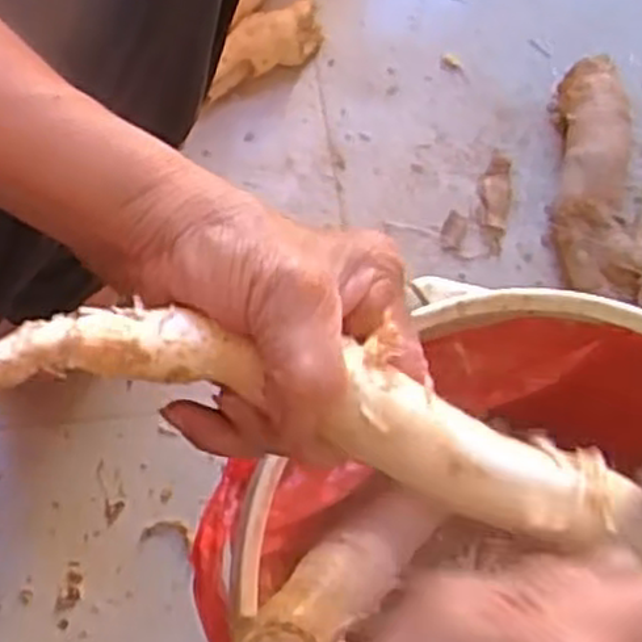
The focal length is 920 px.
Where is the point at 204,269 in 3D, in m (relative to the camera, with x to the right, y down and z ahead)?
(-0.039, -0.017, 0.296)

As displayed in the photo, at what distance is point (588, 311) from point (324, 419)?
20.0 centimetres

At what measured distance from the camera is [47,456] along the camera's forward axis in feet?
2.230

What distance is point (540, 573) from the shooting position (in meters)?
0.289

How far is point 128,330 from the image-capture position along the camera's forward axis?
294 millimetres

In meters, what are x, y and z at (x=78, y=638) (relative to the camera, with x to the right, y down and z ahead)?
(-0.171, 0.219, 0.651)

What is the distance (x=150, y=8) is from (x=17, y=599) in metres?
0.456

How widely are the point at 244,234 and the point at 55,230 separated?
0.243 feet

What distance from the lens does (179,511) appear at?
0.686m

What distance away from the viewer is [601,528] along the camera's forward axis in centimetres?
30.0

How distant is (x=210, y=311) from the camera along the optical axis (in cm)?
30.1

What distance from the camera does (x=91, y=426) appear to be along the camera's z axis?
0.692 m

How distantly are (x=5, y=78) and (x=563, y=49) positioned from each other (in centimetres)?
67.0

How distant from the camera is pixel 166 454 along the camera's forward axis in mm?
696

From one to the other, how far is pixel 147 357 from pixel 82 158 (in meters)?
0.072

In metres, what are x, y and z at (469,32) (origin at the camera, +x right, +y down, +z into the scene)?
(0.136, -0.270, 0.850)

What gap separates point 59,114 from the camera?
11.91 inches
